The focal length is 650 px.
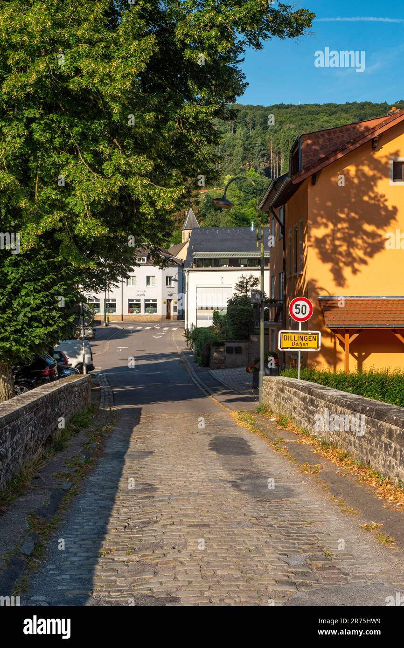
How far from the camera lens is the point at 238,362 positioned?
40688 mm

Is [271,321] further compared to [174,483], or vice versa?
[271,321]

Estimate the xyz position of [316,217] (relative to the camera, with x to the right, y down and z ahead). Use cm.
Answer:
(403, -374, 2298)

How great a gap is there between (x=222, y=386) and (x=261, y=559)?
24.2 metres

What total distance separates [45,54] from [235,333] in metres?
29.2

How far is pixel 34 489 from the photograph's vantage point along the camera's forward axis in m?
8.48

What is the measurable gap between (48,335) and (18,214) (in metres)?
2.96

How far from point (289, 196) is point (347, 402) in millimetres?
18640

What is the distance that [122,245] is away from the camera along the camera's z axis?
747 inches

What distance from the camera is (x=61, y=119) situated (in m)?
14.7

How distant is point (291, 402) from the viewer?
15.6 meters

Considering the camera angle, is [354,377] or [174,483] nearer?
[174,483]

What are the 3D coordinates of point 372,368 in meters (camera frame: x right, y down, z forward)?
(5.93, 1.56, 22.64)

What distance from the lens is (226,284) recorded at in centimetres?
6706

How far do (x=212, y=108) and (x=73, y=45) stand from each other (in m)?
4.18

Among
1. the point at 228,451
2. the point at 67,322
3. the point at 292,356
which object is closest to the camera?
the point at 228,451

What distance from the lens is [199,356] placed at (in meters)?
42.8

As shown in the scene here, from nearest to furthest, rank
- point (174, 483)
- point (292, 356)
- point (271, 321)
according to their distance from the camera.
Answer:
point (174, 483)
point (292, 356)
point (271, 321)

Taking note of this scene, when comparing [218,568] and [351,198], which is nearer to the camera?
[218,568]

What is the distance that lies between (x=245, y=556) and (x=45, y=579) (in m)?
1.90

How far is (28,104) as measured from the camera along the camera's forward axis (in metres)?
14.5

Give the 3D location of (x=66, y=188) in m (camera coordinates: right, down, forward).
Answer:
(-3.19, -3.20, 15.41)

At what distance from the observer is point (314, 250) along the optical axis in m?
23.2
